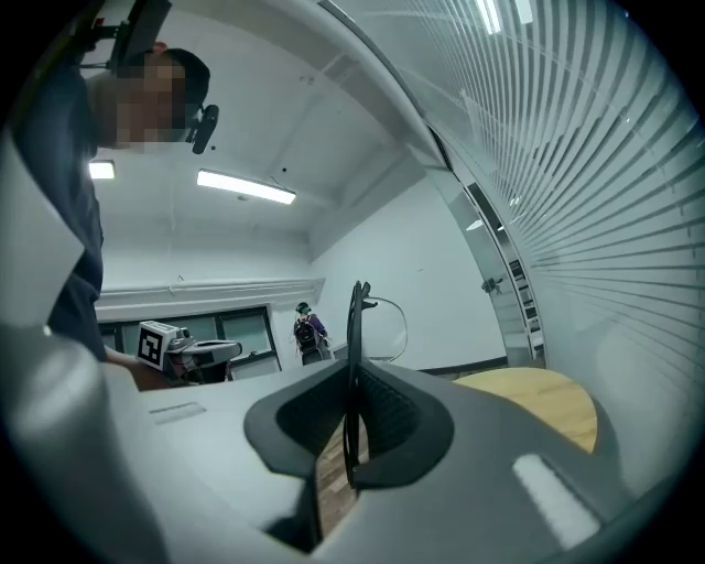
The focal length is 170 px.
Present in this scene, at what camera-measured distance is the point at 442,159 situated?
4.696 feet

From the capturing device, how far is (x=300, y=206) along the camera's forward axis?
9.815 feet

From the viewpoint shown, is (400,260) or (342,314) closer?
(400,260)

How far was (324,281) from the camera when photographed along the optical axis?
333.9 cm

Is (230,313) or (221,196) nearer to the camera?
(221,196)

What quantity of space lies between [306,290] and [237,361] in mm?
1919

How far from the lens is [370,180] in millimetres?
2490

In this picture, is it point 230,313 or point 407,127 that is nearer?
point 407,127

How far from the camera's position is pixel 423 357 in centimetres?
204.3

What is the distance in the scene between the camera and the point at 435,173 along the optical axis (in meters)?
1.188

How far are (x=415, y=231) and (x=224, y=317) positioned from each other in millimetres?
3354

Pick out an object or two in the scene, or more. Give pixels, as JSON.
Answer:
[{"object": "glasses", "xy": [355, 320]}]

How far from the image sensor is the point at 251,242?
9.460 feet

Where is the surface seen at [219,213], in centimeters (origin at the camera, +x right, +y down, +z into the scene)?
(-230.7, -113.7, 229.7)

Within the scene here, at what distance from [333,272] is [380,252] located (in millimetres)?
1100

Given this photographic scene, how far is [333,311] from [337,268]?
2.790 ft

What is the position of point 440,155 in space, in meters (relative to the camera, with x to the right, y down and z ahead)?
(0.910, -1.302, 1.401)

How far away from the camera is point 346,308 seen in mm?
2962
